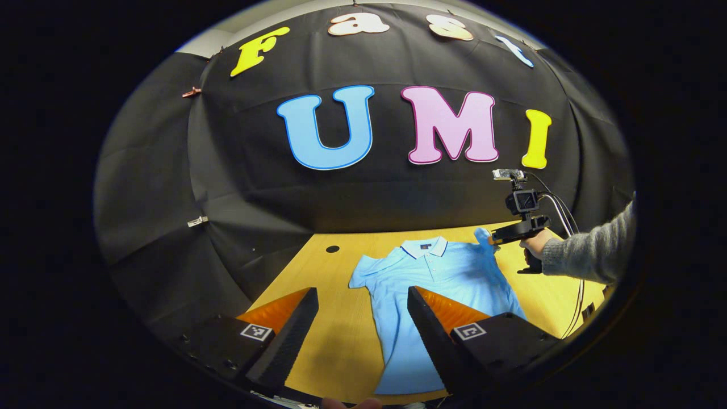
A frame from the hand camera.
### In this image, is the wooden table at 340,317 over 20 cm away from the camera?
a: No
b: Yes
b

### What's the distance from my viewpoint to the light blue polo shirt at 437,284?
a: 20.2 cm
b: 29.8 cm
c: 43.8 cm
c

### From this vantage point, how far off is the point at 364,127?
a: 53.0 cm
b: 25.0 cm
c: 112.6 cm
a

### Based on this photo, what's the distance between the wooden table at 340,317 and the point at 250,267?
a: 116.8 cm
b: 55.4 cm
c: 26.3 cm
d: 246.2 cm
b

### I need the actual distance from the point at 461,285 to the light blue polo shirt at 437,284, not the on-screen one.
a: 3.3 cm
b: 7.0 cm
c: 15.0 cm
b

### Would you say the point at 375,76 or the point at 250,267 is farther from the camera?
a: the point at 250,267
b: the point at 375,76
a

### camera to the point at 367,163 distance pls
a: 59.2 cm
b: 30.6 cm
a

